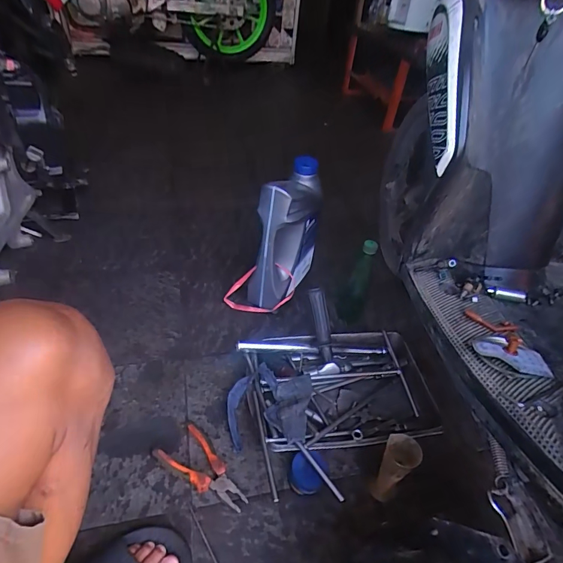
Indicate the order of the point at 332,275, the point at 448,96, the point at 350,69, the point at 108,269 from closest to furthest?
1. the point at 448,96
2. the point at 108,269
3. the point at 332,275
4. the point at 350,69

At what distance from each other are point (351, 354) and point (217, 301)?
13.47 inches

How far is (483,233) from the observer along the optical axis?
0.66 m

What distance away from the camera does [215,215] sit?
123.3 centimetres

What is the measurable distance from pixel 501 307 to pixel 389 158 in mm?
642

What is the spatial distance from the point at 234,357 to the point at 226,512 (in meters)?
0.29

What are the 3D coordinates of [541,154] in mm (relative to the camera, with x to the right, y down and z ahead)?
(392, -191, 596)

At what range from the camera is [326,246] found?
1115mm

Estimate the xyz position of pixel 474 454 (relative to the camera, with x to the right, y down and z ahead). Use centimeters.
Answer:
(35.3, 31.6, 71.9)

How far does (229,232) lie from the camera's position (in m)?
1.13

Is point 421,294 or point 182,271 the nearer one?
point 421,294

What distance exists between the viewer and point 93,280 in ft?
3.15

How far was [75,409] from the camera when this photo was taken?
0.32 metres

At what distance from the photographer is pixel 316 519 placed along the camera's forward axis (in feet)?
2.06

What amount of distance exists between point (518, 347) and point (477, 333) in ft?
0.20

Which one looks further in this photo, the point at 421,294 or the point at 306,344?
the point at 306,344

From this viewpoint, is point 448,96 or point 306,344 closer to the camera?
point 448,96

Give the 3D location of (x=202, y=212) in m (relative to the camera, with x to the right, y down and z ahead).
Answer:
(-0.256, -0.223, 1.273)

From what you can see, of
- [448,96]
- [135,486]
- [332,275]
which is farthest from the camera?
[332,275]

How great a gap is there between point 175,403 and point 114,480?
0.512ft

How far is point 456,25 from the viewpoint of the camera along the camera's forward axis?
0.55 meters

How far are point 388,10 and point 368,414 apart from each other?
2211mm

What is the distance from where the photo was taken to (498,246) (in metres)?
0.67
